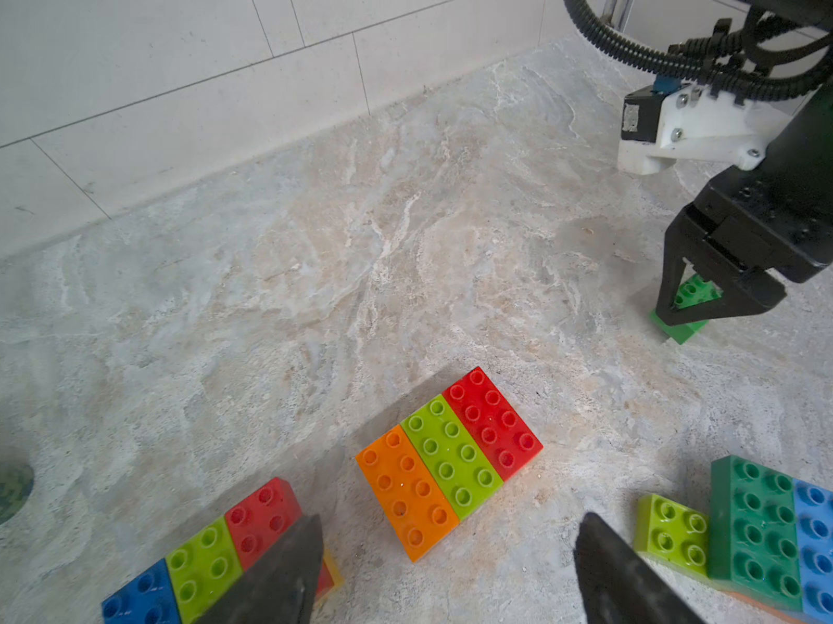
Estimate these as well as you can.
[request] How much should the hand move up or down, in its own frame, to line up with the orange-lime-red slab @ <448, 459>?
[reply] down: 6.9 centimeters
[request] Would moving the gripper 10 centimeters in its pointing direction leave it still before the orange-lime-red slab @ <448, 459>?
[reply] no
